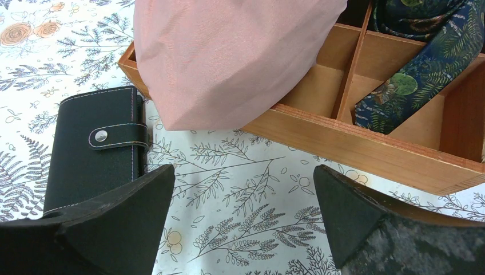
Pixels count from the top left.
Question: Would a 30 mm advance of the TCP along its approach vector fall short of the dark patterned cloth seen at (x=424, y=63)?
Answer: Yes.

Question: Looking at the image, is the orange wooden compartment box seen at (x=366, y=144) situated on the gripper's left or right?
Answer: Right.

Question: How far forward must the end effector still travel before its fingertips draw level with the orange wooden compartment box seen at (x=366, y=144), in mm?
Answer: Roughly 16 mm.

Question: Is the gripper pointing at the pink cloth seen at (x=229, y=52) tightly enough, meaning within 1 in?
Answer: No.

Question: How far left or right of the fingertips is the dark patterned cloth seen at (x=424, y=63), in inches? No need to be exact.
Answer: 5 in right.

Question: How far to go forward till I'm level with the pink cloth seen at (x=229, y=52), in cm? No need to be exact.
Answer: Roughly 3 cm.

